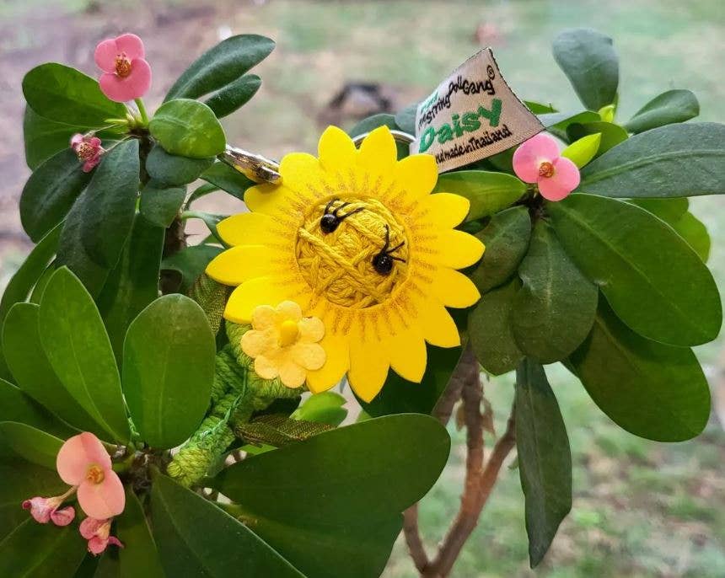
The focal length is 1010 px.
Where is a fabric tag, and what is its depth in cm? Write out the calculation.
Pixel: (471, 115)
Edge pixels: (410, 152), (512, 92)
Apparent span = √((512 − 410)² + (152 − 92)²) = 118 px
True span ≈ 2.4 cm
Depth = focal length × true span ÷ apparent span = 1010 × 2.4 ÷ 118 = 20.5 cm
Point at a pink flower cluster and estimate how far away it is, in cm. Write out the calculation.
Pixel: (88, 489)
Edge pixels: (81, 433), (88, 551)
Apparent span = √((88 − 81)² + (551 − 433)²) = 118 px
True span ≈ 2.1 cm
Depth = focal length × true span ÷ apparent span = 1010 × 2.1 ÷ 118 = 18.0 cm
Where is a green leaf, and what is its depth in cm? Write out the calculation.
Pixel: (541, 457)
Edge pixels: (534, 363), (538, 564)
Apparent span = √((538 − 534)² + (564 − 363)²) = 201 px
True span ≈ 4.3 cm
Depth = focal length × true span ÷ apparent span = 1010 × 4.3 ÷ 201 = 21.6 cm
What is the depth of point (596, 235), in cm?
20.3
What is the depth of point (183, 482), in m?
0.188
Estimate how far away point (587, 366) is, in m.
0.219
